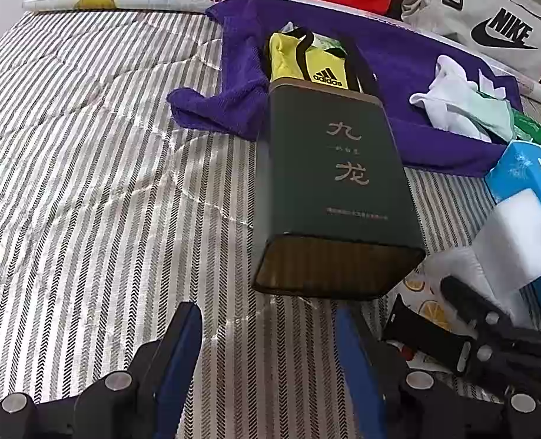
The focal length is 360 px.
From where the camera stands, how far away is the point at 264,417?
0.163m

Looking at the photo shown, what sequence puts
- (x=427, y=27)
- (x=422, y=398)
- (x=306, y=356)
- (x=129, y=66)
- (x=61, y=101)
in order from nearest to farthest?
(x=422, y=398) → (x=306, y=356) → (x=61, y=101) → (x=129, y=66) → (x=427, y=27)

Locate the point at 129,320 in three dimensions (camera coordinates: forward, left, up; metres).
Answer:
(0.175, 0.074, -0.053)

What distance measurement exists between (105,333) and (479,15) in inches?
23.02

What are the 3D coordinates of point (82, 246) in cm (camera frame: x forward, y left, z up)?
(19.2, 11.0, -1.6)

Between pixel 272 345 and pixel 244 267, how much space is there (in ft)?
0.157

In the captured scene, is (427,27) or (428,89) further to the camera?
(427,27)

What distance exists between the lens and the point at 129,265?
0.630 feet

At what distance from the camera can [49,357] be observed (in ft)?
0.502

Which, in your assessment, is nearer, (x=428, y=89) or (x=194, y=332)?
(x=194, y=332)

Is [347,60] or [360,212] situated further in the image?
[347,60]

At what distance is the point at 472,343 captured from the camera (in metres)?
0.198

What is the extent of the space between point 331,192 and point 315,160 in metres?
0.020

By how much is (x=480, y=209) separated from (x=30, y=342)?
34.8 cm

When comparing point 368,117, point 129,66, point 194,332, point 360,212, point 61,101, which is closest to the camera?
point 194,332

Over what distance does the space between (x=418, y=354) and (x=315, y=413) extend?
0.074m

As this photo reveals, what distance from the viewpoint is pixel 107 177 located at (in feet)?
0.732

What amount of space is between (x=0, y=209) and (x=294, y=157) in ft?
0.631

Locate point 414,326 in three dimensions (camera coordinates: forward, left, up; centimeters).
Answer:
(19.9, -8.6, -6.4)

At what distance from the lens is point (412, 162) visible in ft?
0.926

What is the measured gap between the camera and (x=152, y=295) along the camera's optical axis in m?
0.186

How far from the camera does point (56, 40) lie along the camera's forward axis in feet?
0.990

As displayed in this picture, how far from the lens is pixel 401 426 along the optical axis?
0.067 m
